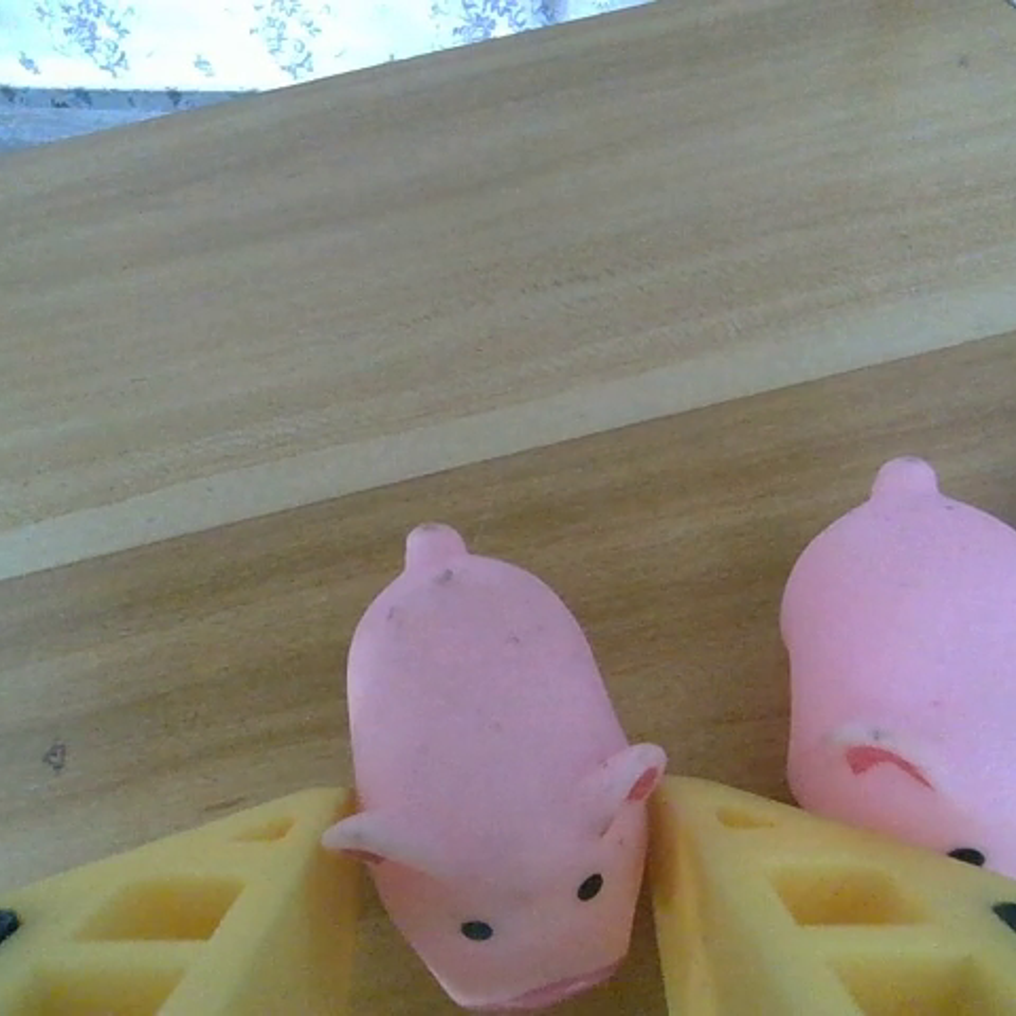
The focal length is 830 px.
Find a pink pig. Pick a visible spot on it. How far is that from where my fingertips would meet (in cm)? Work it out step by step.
Where the fingertips would meet: pixel (503, 821), depth ≈ 9.3 cm
Pink pig: pixel (487, 784), depth ≈ 7.4 cm
Forward = object depth − fingertip depth = 7.4 − 9.3 = -1.9 cm
Right of the fingertips ≈ -0.2 cm
Down from the fingertips ≈ -1.1 cm
Straight-line distance = √(forward² + right² + down²) = √((-1.9)² + (-0.2)² + (-1.1)²) = 2.2 cm
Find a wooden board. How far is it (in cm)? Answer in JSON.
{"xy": [343, 318], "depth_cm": 15.0}
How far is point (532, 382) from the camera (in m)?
0.137
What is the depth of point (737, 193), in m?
0.156
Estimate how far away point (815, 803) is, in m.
0.087
